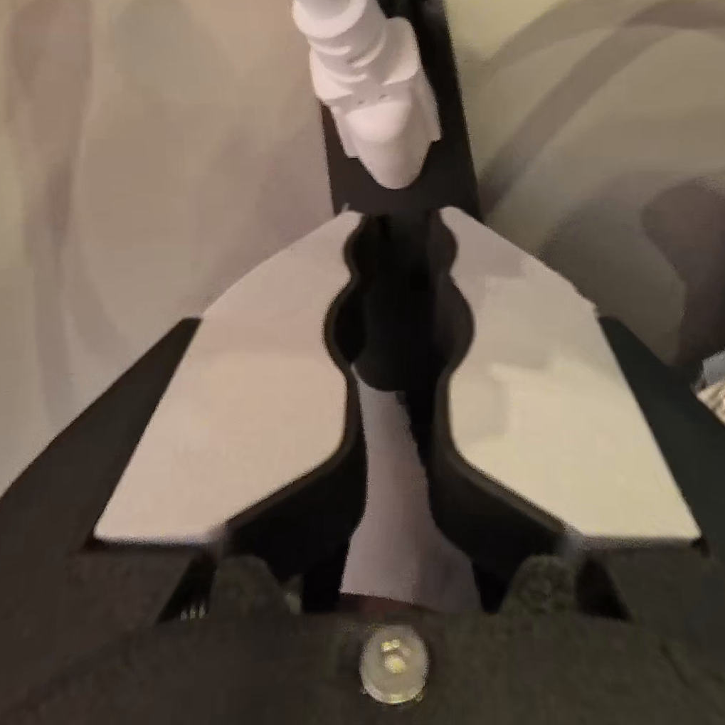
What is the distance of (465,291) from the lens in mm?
97

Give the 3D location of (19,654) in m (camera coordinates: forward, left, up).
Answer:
(0.061, 0.031, -0.026)

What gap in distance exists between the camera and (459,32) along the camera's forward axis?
0.162 metres

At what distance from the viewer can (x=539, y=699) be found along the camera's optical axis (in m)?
0.051

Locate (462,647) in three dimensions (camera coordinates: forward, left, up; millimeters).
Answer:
(54, -9, -24)

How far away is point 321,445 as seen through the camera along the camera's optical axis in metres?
0.076

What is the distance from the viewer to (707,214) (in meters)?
0.151

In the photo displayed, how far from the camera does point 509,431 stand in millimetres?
76

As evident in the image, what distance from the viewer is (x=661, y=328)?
0.155 metres

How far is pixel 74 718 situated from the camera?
2.10 inches

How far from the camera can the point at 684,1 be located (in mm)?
150

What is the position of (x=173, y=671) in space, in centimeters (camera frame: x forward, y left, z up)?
(5.5, 1.5, -2.5)
